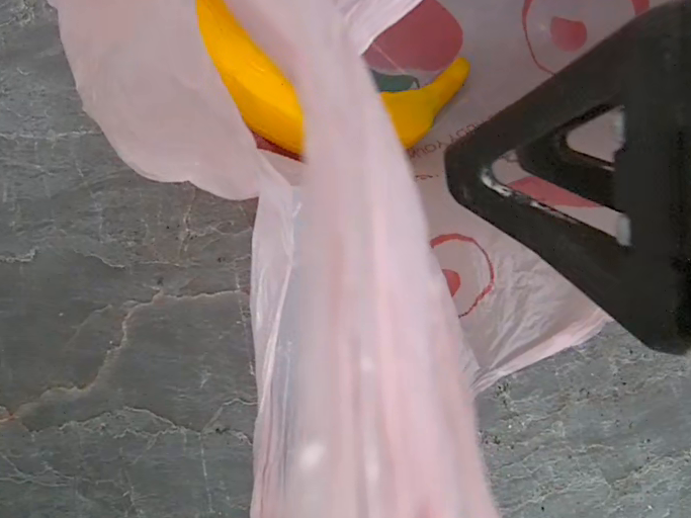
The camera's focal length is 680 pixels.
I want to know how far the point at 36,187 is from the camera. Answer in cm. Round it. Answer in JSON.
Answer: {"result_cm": 30}
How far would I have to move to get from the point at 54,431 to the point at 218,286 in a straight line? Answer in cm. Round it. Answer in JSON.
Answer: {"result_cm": 9}
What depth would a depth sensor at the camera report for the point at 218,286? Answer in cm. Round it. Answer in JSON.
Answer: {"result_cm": 30}
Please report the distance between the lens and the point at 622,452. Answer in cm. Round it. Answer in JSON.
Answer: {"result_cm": 31}
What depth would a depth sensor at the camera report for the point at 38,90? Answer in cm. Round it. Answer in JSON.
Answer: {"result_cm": 32}
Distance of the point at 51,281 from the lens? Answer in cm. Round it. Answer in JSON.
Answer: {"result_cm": 29}
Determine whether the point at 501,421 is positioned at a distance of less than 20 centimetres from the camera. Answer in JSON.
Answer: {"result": false}
